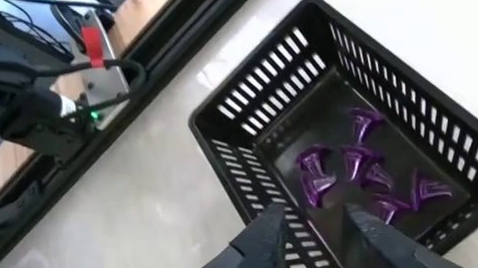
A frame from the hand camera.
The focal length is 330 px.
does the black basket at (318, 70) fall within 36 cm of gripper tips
Yes.
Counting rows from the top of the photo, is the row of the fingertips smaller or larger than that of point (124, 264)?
Smaller.
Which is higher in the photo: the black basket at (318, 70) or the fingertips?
The black basket at (318, 70).
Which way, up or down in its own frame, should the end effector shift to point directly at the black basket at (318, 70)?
Up.
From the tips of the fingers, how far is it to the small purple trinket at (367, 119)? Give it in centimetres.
Roughly 11.8 cm.
